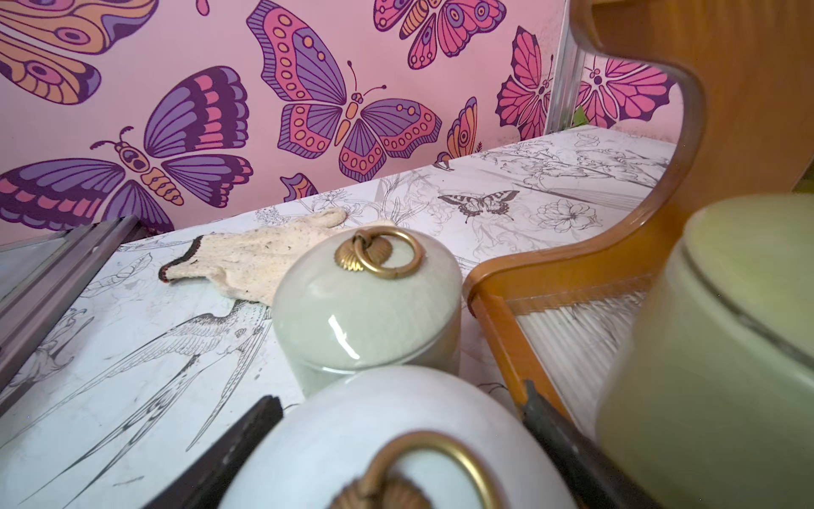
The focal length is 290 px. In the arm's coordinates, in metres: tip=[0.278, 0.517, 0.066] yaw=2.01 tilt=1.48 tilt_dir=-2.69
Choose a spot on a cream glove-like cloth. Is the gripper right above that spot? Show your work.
Cream glove-like cloth: at (244, 262)
Where the gripper would land: (401, 412)
Gap right in the image ≈ -0.144 m
Gap up in the image ≈ 0.155 m
Image right, in the arm's axes = (cos(yaw), sin(yaw)) = (cos(2.01), sin(2.01)) = (-0.425, 0.905)
Image up, in the arm's axes = (-sin(yaw), cos(yaw)) = (-0.905, -0.425)
Move = gap right * image right + gap up * image up = -0.144 * (-0.425, 0.905) + 0.155 * (-0.905, -0.425) = (-0.079, -0.196) m
Target = tip + move = (0.278, 0.517) + (-0.079, -0.196) = (0.199, 0.321) m
Length of the move = sqrt((-0.079)^2 + (-0.196)^2) = 0.211 m
Lined up (within 0.02 m)? 0.211 >= 0.02, so no
